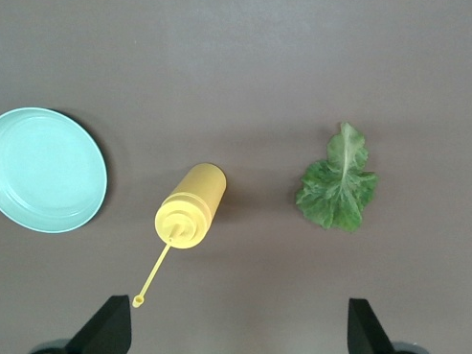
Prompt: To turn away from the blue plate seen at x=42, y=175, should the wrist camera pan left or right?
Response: right

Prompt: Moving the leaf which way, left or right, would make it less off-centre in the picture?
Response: left

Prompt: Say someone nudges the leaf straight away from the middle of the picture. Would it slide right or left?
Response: right

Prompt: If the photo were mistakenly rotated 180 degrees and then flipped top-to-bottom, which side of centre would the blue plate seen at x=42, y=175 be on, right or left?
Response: right

